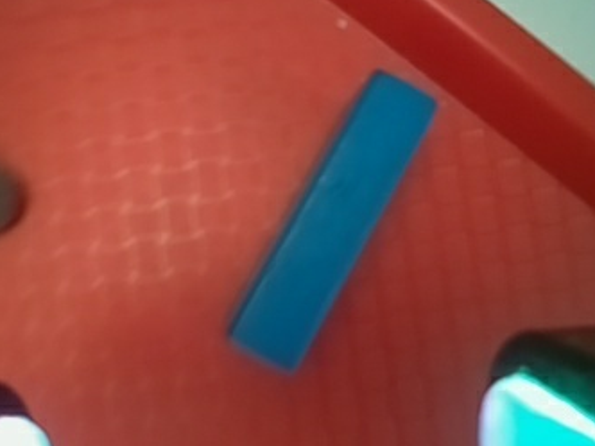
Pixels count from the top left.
Say the depth of the block at column 334, row 219. 138 mm
From the camera, how far is the spot at pixel column 155, row 63? 142 mm
is the spot at pixel column 312, row 167 closer than 70 mm to the camera
(yes/no) No
Say how far the spot at pixel column 416, row 194 is from the block at column 334, row 219. 25 mm
Can you estimate how far the spot at pixel column 312, row 167 is from the spot at pixel column 579, row 188? 69 mm
What's the camera's distance to the spot at pixel column 251, row 188? 144 mm
